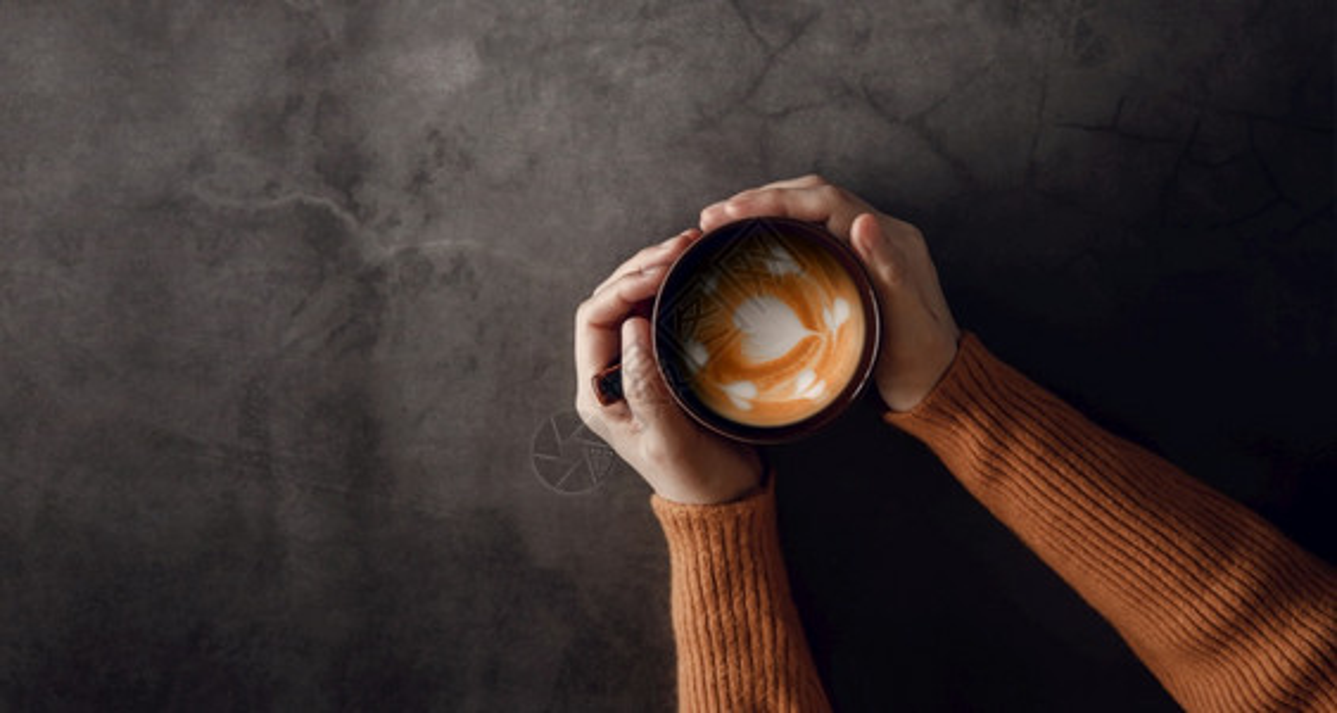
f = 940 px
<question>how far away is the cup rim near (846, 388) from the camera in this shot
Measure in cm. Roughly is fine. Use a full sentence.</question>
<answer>The cup rim near (846, 388) is at a depth of 36 cm.</answer>
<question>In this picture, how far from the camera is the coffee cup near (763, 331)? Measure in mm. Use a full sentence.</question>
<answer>Looking through the camera, the coffee cup near (763, 331) is about 405 mm away.</answer>
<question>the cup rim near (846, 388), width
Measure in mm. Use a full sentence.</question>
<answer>Width-wise, the cup rim near (846, 388) comes in at 90 mm.</answer>
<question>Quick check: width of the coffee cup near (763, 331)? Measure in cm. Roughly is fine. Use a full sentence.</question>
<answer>The estimated width of the coffee cup near (763, 331) is 9 cm.</answer>
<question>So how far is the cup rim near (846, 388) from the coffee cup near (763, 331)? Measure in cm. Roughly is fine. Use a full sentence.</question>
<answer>The distance separating the cup rim near (846, 388) and the coffee cup near (763, 331) is roughly 6 cm.</answer>
